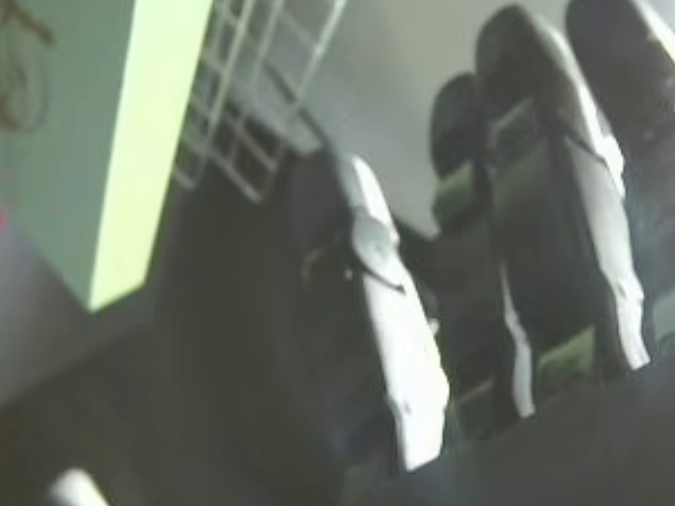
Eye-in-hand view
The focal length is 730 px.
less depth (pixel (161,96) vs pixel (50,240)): pixel (161,96)
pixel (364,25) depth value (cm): 51.8
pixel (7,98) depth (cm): 32.8
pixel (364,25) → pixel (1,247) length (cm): 29.0
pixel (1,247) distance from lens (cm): 54.6
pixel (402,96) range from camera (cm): 52.7
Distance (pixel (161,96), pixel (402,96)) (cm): 27.1
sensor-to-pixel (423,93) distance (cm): 51.9
